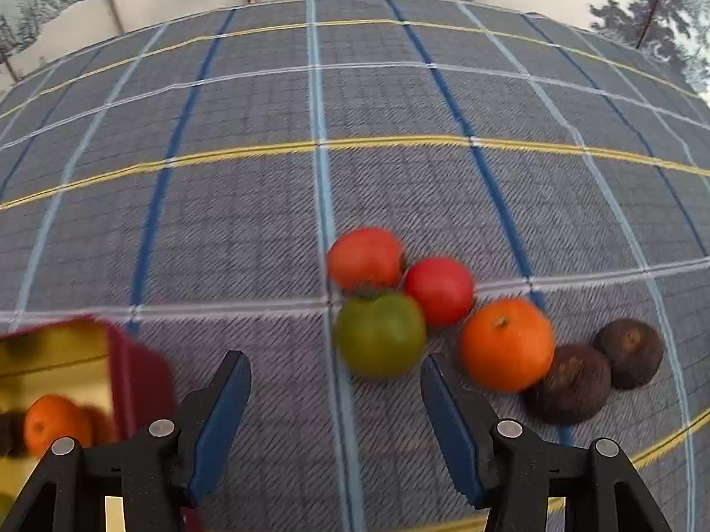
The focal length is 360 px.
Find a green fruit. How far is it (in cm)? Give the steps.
Location: (382, 332)
Edge pixels: (336, 342), (425, 330)
Span in pixels = sqrt((425 - 336)^2 + (342 - 330)^2) = 90 px
Real span ≈ 3.5 cm
Distance from the camera = focal length * real span / span in pixels = 360 * 3.5 / 90 = 14.0 cm
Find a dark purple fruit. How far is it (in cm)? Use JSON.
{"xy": [574, 389], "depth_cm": 11.7}
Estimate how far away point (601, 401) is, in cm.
11.1
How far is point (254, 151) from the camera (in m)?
0.221
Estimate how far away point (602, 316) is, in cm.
15.6
